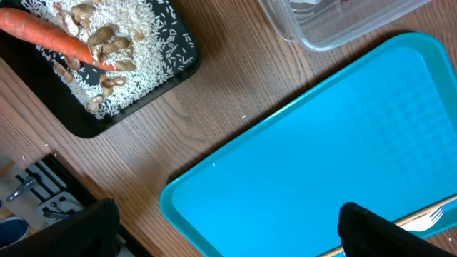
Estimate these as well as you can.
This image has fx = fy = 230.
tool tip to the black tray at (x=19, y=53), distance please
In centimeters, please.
It's 33.0 cm.
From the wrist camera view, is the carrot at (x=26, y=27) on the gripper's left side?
Yes.
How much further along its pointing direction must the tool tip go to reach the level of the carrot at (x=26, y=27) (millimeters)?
Something like 197 mm.
